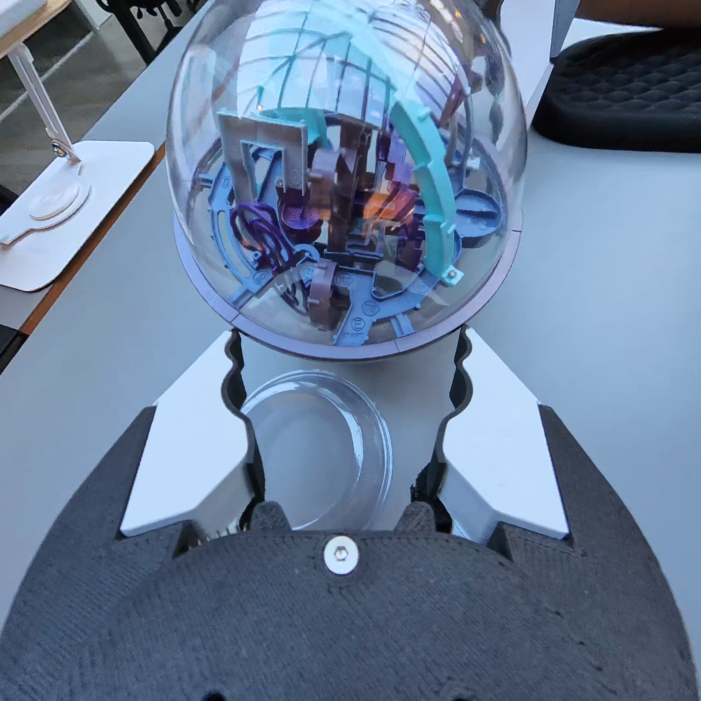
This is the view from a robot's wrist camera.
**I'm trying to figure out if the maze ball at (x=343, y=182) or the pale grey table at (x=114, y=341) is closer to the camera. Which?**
maze ball

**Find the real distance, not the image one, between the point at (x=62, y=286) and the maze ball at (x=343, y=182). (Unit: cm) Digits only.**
35.3

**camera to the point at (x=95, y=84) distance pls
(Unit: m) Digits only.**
2.544

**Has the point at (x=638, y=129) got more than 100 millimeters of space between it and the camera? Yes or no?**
Yes.

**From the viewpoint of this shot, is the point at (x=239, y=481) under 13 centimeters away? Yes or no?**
Yes.

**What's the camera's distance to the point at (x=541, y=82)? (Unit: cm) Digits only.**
15.3

